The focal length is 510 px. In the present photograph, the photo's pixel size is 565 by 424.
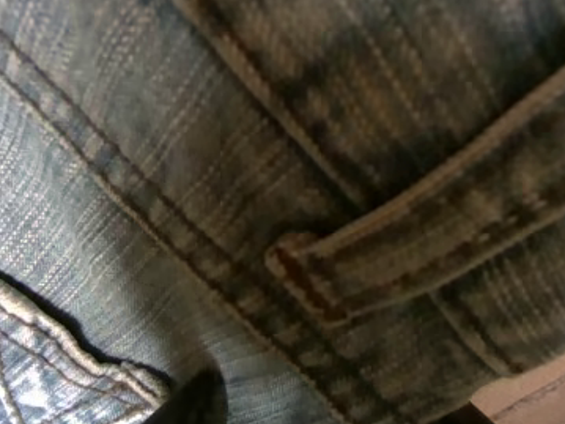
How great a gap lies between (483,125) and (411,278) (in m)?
0.03

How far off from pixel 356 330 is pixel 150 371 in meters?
0.04

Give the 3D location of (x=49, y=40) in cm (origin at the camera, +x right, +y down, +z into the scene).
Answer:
(-3.2, -2.4, 7.2)

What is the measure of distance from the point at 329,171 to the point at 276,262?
0.02m

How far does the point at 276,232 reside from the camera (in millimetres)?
79

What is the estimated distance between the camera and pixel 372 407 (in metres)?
0.09

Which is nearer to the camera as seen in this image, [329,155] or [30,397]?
[329,155]

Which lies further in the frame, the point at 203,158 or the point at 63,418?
the point at 63,418

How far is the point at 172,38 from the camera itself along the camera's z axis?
69 millimetres

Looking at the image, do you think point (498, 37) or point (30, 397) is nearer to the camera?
point (498, 37)

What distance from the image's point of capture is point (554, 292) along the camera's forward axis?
73mm

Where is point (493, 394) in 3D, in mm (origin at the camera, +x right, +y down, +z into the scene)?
(42, 36, 98)

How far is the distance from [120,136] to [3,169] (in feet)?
0.07

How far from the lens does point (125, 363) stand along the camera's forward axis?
3.67 inches

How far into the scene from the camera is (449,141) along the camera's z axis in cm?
6.9

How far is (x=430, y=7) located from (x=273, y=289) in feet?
0.15

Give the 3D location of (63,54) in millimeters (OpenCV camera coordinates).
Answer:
(-30, -22, 73)

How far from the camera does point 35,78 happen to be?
0.244 feet

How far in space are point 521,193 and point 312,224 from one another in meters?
0.03

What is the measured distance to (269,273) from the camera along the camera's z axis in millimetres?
81

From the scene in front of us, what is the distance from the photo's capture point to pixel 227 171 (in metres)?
0.08
